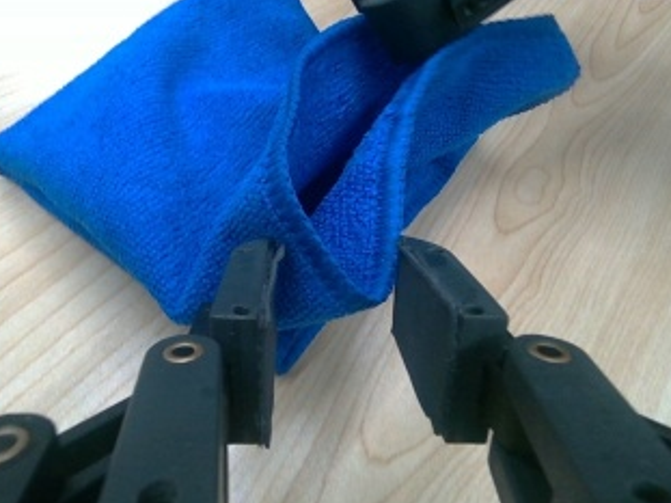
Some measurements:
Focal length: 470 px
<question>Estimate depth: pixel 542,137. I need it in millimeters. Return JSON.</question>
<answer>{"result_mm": 221}</answer>
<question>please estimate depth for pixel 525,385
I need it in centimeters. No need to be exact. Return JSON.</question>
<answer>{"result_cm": 6}</answer>
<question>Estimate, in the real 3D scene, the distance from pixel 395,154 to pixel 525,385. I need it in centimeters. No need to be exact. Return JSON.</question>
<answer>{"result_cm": 6}</answer>
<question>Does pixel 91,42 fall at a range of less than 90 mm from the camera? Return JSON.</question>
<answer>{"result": false}</answer>
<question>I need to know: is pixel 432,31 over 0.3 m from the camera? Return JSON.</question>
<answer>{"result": false}</answer>
